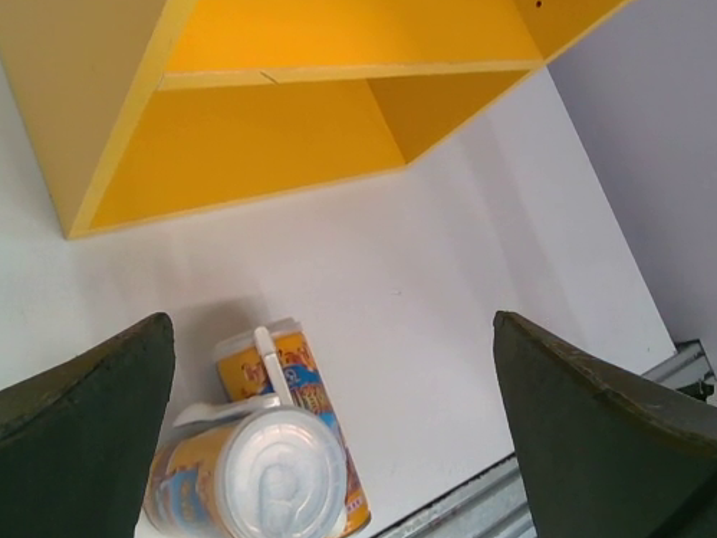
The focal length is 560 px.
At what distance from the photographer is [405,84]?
1.785 ft

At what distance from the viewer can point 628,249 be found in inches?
31.60

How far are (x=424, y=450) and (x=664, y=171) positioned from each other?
573 mm

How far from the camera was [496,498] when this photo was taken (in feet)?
1.693

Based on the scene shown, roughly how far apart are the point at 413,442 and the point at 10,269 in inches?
13.23

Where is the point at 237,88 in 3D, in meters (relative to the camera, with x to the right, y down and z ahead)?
(-0.108, -0.161, 0.491)

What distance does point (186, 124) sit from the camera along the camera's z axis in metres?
0.449

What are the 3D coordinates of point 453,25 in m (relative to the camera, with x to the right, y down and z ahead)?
(0.065, -0.167, 0.380)

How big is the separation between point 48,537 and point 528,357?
0.095 metres

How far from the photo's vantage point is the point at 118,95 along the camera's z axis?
0.242 m

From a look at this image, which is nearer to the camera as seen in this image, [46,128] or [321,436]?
[321,436]

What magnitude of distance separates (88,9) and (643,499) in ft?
0.868

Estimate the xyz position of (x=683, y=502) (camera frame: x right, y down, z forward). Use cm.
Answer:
(3.8, 2.8, 6.8)

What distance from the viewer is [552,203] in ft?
2.387

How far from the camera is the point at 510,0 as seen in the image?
0.440 metres

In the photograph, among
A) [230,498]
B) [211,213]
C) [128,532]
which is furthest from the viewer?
[211,213]

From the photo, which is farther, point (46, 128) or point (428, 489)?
point (428, 489)

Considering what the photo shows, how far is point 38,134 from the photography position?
345 millimetres

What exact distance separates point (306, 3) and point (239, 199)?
190mm

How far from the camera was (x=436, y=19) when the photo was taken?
0.371 metres

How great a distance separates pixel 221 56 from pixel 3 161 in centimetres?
21.0

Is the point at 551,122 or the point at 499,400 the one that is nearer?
the point at 499,400

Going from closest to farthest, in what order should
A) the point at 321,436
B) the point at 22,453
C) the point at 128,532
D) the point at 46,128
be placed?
1. the point at 22,453
2. the point at 128,532
3. the point at 321,436
4. the point at 46,128
